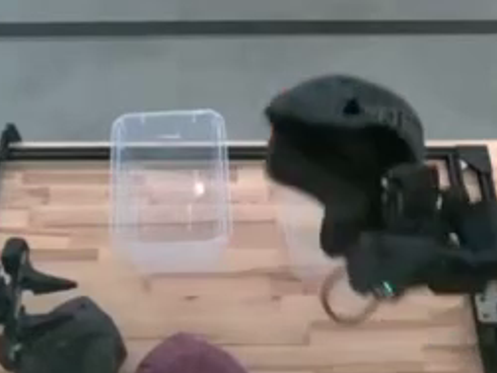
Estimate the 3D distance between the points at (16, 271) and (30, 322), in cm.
9.4
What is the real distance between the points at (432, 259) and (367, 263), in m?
0.064
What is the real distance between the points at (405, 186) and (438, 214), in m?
0.064
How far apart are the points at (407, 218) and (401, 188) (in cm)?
4.0
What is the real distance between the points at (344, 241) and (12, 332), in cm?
44.8
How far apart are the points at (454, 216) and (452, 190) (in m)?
0.125
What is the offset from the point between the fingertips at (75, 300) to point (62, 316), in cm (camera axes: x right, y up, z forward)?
-1.5, -2.0, -2.1
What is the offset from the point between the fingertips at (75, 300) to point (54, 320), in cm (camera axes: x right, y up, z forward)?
-2.4, -2.4, -2.6
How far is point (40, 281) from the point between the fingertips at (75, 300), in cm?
5.8
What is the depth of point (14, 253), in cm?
89.0
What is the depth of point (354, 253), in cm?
66.4
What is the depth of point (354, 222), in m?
0.725
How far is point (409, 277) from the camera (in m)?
0.636
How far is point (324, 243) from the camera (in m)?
0.751
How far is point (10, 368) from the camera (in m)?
0.838
